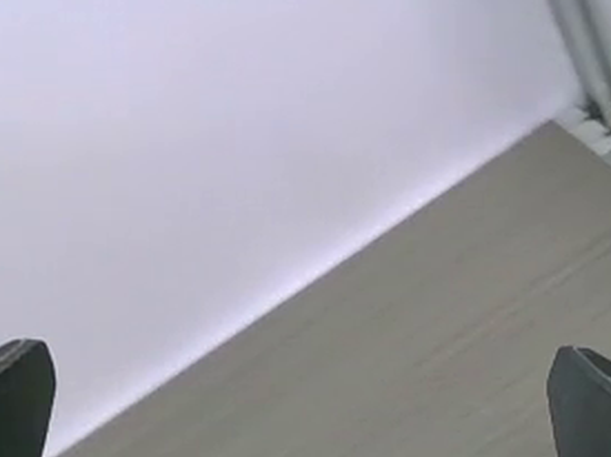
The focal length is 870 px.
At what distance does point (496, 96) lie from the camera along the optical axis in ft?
2.304

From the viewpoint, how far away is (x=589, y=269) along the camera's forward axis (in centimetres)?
57.0

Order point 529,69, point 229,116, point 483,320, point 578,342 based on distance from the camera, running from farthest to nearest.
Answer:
point 529,69 > point 229,116 > point 483,320 > point 578,342

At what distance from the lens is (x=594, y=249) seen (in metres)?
0.580

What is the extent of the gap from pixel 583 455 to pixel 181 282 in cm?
59.1

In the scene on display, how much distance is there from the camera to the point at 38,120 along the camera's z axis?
0.599m

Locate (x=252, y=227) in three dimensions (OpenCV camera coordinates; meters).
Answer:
(-0.043, 0.000, 0.697)

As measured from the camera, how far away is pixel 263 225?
0.699 meters

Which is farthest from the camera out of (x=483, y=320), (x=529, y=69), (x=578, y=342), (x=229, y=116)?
(x=529, y=69)

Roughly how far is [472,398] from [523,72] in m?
0.285

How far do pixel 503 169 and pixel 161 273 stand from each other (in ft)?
0.925

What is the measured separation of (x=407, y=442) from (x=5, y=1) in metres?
0.377

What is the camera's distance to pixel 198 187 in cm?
66.3

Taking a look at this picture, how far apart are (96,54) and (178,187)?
12.0cm

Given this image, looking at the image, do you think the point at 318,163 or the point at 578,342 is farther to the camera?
the point at 318,163

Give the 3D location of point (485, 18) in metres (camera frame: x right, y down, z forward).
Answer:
(0.136, -0.158, 0.661)

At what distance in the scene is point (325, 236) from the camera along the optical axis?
72.2 cm

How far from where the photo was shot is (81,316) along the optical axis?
27.23 inches

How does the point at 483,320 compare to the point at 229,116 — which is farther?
the point at 229,116

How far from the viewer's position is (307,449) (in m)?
0.584

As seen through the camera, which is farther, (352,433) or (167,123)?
(167,123)

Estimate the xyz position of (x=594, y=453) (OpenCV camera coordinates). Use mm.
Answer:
(42, 33, 126)

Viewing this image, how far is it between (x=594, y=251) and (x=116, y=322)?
14.71 inches
